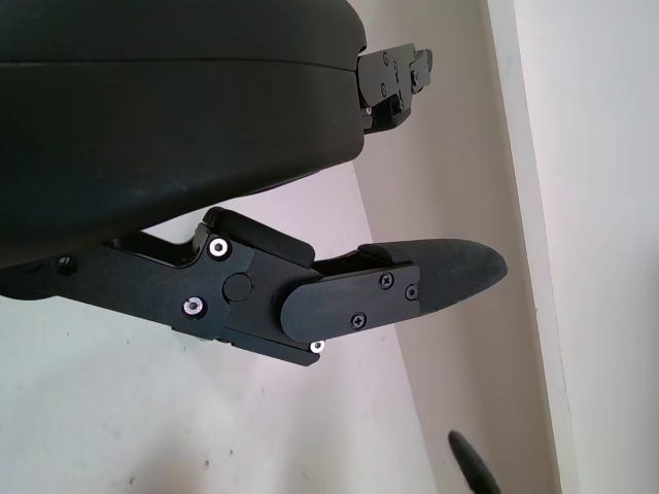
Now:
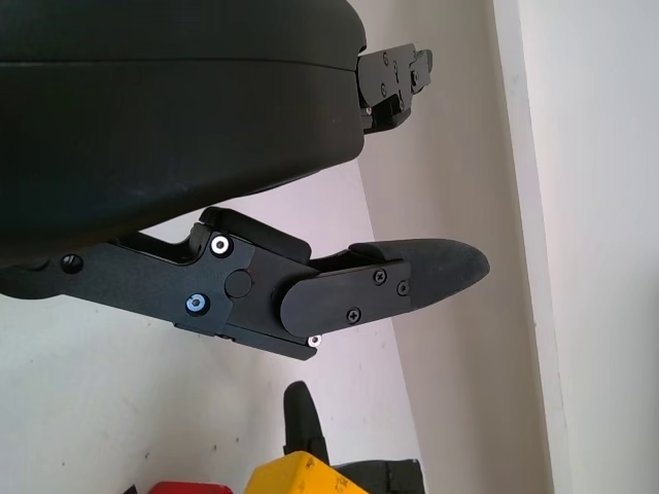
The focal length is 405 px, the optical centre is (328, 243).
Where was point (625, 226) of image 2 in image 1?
[626, 208]
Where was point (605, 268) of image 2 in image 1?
[607, 251]
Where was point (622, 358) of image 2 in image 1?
[625, 341]
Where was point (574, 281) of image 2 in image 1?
[574, 265]
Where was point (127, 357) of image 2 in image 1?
[104, 380]
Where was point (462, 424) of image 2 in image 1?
[465, 412]
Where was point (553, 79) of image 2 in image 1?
[548, 57]
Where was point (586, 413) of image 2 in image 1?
[589, 397]
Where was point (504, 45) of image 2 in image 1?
[496, 24]
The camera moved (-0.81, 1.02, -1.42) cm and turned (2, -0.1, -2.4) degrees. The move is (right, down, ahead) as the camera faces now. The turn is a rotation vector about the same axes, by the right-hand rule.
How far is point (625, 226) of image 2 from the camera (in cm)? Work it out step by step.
Same point in image 1: (626, 208)
Lens distortion: small
With the camera's turn undone = (626, 208) rotated by (-2, 0.1, 2.4) degrees = (627, 235)
Disparity in y = 235 - 226 = 9 px, too small to triangulate
Estimated depth: about 50.5 cm
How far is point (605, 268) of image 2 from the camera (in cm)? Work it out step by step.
Same point in image 1: (607, 251)
Lens distortion: small
With the camera's turn undone = (607, 251) rotated by (-2, 0.1, 2.4) degrees = (608, 277)
Disparity in y = 277 - 268 = 9 px, too small to triangulate
Estimated depth: about 52.5 cm
